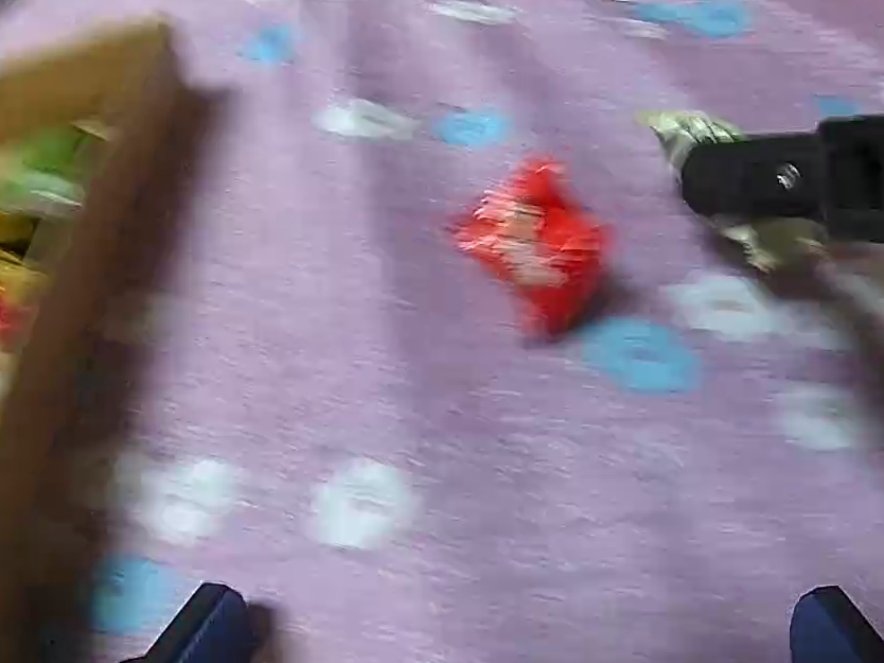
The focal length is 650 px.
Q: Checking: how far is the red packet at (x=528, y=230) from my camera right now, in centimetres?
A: 14.2 cm
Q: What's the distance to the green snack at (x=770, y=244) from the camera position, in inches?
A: 5.9 in
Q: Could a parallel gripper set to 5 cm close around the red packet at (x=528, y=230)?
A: yes
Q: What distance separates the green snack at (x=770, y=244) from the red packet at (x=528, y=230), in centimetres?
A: 6.0 cm
